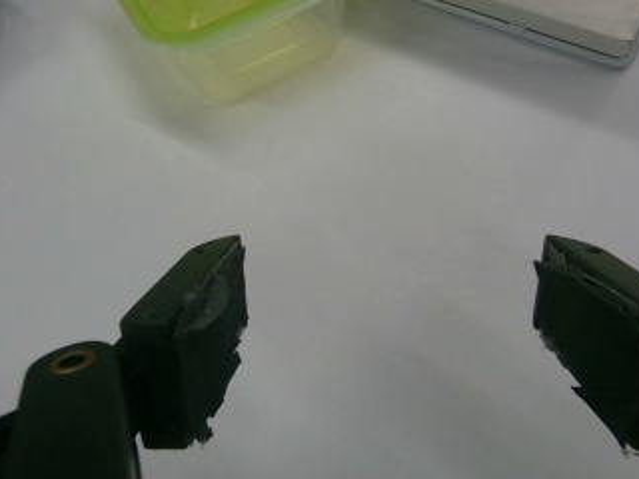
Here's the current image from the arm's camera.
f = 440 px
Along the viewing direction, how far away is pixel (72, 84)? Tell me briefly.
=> 0.259 m or so.
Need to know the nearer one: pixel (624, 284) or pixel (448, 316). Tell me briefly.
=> Pixel (624, 284) is closer.
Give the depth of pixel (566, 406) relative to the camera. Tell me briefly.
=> The depth is 0.139 m.
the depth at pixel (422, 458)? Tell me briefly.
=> Estimated at 0.139 m.
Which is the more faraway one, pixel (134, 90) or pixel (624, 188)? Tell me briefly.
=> Pixel (134, 90), I'd say.
